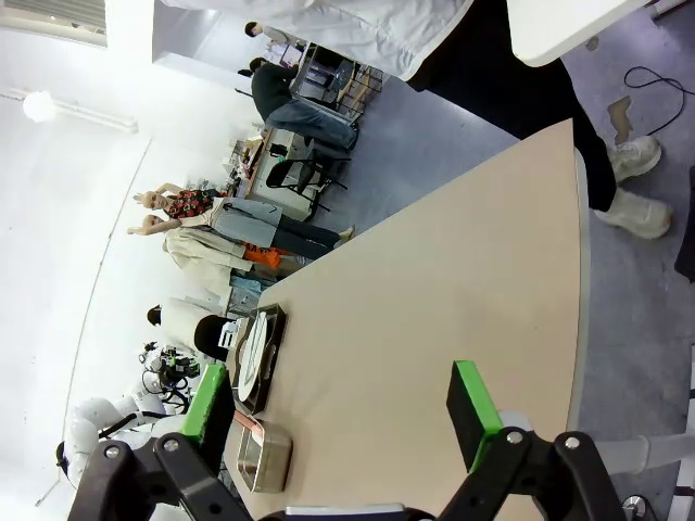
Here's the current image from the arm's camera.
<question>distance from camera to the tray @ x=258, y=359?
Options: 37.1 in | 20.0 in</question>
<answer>37.1 in</answer>
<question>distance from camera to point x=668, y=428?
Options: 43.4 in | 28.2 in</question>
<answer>28.2 in</answer>
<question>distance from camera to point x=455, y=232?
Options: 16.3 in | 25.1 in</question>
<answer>16.3 in</answer>
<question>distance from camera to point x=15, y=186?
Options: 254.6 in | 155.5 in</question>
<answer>155.5 in</answer>
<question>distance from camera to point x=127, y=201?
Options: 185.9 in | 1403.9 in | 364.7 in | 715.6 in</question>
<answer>185.9 in</answer>
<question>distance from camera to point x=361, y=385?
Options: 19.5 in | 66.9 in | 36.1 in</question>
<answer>19.5 in</answer>
